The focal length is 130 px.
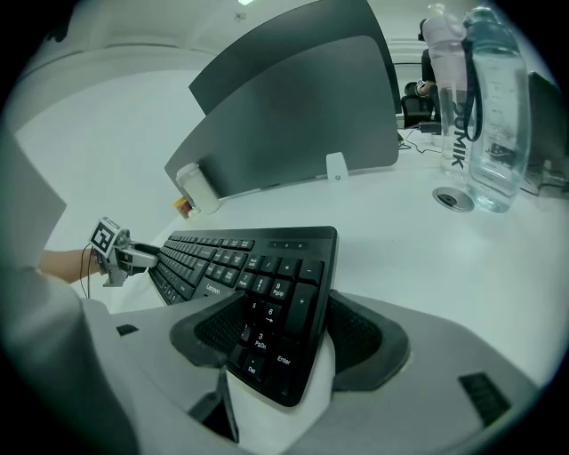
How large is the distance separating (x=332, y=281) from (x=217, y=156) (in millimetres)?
414

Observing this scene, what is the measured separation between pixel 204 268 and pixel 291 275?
10.6 cm

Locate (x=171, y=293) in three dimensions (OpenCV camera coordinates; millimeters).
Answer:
(-157, 92, 134)

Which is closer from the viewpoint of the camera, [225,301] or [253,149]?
[225,301]

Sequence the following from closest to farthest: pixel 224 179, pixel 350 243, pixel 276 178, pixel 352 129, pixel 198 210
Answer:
pixel 350 243
pixel 352 129
pixel 276 178
pixel 224 179
pixel 198 210

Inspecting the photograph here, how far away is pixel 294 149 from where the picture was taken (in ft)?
0.856

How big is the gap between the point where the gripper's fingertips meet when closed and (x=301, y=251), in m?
0.037

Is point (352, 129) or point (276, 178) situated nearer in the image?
point (352, 129)

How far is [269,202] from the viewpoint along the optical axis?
30.7 centimetres

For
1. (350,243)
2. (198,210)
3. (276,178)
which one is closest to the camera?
(350,243)

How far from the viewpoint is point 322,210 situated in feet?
0.692

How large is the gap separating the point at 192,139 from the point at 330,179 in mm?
415

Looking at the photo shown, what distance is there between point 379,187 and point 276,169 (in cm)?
22.6

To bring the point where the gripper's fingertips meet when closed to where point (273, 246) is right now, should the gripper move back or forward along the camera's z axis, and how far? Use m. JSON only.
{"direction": "forward", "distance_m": 0.021}

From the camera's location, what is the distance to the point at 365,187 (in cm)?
21.1

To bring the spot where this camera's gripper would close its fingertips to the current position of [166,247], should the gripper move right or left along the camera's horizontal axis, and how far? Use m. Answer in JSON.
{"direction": "left", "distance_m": 0.257}

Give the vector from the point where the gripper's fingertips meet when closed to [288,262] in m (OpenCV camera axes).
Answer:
(0.008, -0.021, 0.006)

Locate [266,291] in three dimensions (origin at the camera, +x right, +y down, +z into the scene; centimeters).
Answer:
(-1.8, 5.5, 10.4)

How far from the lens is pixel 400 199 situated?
6.28 inches

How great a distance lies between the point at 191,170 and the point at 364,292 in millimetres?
487

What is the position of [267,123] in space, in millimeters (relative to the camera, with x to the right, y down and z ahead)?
(-42, -213, 235)

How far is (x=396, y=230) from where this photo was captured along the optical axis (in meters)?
0.131

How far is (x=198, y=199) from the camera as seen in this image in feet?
1.265

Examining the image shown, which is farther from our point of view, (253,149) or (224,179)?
(224,179)

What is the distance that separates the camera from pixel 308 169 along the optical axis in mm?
283

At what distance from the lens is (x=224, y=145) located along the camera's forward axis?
302 mm

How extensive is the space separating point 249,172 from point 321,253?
0.318 meters
